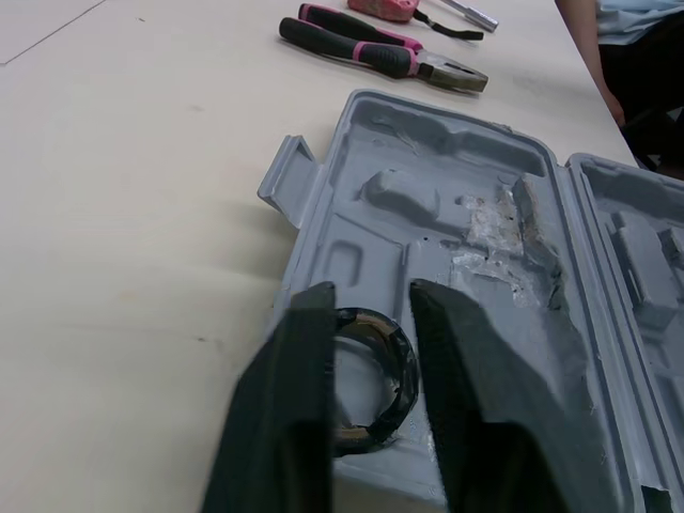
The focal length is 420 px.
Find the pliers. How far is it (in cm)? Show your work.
Position in the image: (324, 31)
Edges: (285, 18), (485, 84)
Size in the image = sqrt((485 - 285)^2 + (84 - 18)^2) = 211 px
Real size: about 15.8 cm
Depth = focal length * real size / size in the image = 420 * 15.8 / 211 = 31.5 cm
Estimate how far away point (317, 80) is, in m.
0.287
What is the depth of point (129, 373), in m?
0.141
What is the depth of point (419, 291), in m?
0.092
